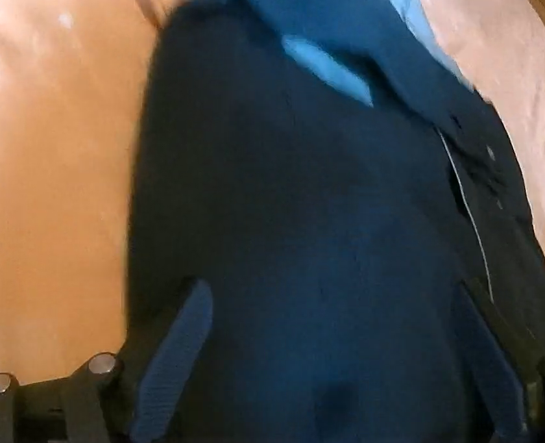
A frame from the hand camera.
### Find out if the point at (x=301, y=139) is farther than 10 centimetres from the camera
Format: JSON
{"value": true}

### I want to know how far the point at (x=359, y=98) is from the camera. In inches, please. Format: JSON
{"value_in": 9.5}

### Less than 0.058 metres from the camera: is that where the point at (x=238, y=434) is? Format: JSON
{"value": false}

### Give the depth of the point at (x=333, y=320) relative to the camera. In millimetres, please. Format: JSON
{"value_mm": 154}

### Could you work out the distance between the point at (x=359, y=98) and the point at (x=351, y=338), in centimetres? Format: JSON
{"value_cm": 15.3}

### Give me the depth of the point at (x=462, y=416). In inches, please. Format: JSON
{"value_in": 7.0}

